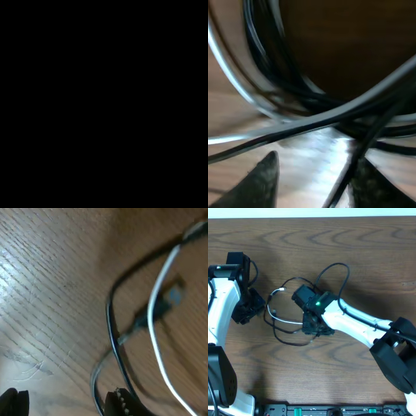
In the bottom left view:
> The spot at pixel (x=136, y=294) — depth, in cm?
18.4
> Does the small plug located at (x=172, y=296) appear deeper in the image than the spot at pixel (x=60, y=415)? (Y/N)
N.
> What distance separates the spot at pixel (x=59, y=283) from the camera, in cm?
17.5
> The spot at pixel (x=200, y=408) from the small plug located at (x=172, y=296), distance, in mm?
123
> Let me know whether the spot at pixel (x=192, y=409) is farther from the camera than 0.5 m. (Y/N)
N.
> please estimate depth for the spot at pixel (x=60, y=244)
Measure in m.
0.164
